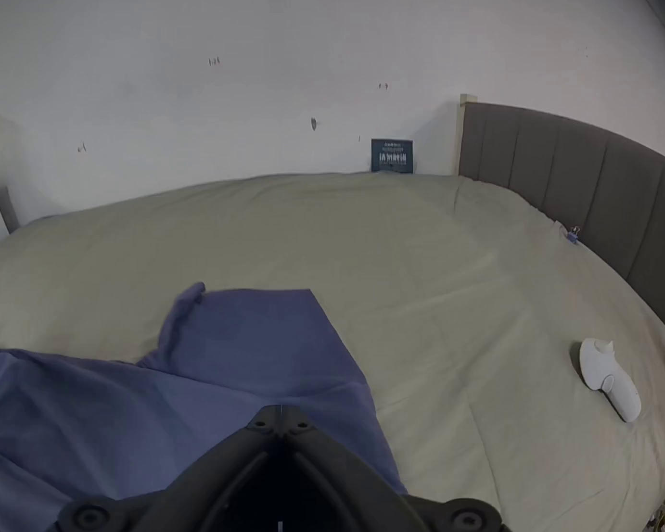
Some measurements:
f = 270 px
1. what is distance of pixel (508, 424) to the camera
No need to be exact.
Approximately 198 mm.
2. How far from the camera would you say pixel (299, 344) is? No need to be exact.
I'd estimate 260 mm.
3. Give me the depth of pixel (343, 369). No need to be exact.
I'd say 238 mm.
